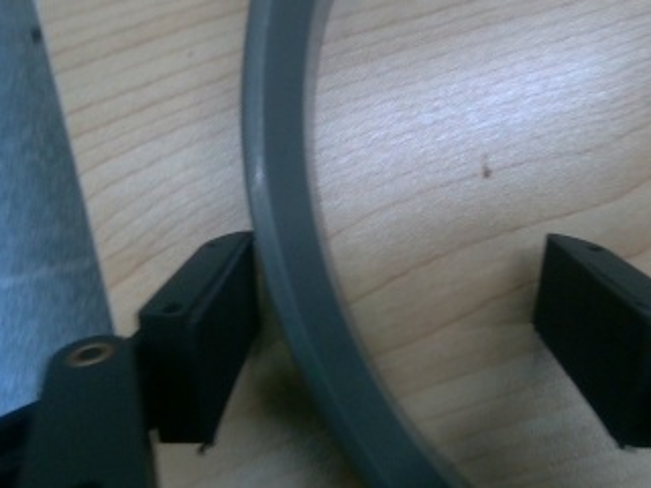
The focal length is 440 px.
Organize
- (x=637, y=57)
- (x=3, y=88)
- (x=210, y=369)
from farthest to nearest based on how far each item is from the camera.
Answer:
(x=3, y=88)
(x=637, y=57)
(x=210, y=369)

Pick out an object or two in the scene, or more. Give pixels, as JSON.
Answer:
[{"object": "ring", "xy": [283, 202]}]

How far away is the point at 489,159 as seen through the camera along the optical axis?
10.5 cm

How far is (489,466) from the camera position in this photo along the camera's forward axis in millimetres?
103

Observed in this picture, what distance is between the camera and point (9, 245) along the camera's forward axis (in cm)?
78.7

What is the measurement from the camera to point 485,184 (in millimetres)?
105

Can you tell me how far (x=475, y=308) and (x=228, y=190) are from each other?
67 mm

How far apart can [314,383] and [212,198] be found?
0.052 m

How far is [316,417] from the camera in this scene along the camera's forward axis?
0.107 metres

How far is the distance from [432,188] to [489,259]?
22 millimetres

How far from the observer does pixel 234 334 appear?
0.268 feet

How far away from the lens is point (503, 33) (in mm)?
106

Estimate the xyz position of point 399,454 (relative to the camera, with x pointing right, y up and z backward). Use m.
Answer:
(0.015, -0.043, -0.090)

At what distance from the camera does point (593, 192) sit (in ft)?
0.339

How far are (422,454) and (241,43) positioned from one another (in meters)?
0.105

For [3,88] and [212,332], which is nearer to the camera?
[212,332]

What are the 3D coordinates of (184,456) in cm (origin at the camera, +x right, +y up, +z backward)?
(-3.3, -4.9, -10.5)
